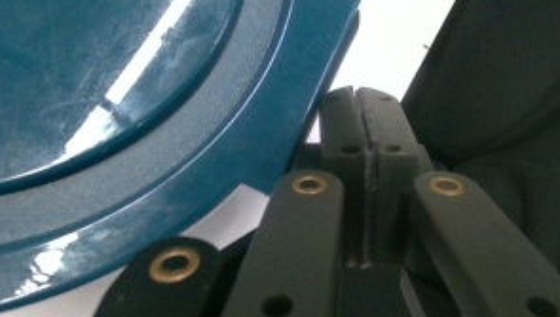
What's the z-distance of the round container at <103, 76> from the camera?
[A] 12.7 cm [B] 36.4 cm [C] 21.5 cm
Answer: A
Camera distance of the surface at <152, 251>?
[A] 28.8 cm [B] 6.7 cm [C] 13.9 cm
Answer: B
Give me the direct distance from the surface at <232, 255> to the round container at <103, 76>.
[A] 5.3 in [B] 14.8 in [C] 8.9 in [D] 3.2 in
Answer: D
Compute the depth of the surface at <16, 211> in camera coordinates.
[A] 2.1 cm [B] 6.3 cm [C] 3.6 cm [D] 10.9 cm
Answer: D
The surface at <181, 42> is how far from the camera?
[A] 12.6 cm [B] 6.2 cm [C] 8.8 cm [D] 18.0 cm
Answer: A
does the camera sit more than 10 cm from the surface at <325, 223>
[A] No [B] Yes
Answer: A
